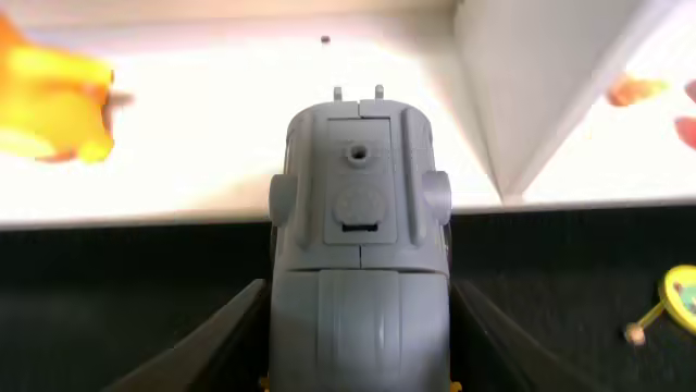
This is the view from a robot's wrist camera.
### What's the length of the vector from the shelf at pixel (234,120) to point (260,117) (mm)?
19

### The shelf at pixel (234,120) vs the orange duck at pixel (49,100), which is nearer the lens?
orange duck

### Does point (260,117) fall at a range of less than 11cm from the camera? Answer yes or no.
No

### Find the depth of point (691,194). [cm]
21.4

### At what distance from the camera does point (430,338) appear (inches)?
3.0

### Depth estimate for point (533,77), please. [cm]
18.2

